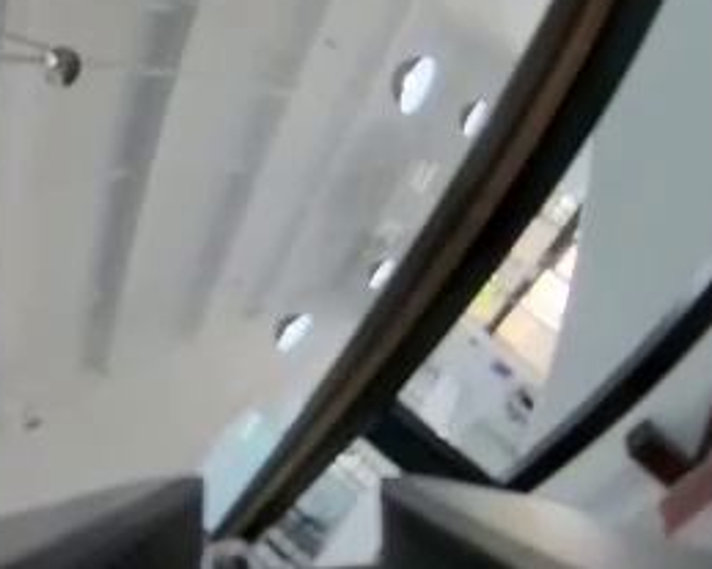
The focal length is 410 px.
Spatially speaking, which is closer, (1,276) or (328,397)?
(328,397)

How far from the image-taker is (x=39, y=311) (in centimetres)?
310.3

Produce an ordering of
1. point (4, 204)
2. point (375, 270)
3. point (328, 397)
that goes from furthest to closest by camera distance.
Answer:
1. point (375, 270)
2. point (4, 204)
3. point (328, 397)

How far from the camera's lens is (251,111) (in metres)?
3.978

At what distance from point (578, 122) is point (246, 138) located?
4.346m

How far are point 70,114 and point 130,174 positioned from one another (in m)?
0.875

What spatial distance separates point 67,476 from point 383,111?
6.027 m

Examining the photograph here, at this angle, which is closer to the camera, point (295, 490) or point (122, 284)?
point (295, 490)

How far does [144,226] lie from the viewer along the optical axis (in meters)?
3.591

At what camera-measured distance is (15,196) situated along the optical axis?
7.123ft

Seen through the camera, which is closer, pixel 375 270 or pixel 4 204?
pixel 4 204

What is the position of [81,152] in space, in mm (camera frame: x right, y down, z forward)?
(-2091, -1047, 2681)

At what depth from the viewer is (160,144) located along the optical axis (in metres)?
3.192

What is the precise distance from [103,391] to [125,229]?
6.864ft

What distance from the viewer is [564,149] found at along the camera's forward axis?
12.62 inches

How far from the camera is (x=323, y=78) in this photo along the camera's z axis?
4.377 metres

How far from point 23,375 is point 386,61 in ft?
18.243

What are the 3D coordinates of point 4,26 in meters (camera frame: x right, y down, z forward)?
(-1.849, -1.451, 1.537)

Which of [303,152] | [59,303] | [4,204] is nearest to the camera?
[4,204]

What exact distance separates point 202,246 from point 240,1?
2708 mm

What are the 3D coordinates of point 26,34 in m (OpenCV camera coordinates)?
(-1.875, -1.515, 1.740)

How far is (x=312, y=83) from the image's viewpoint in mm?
4294

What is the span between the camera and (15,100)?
181.3 centimetres
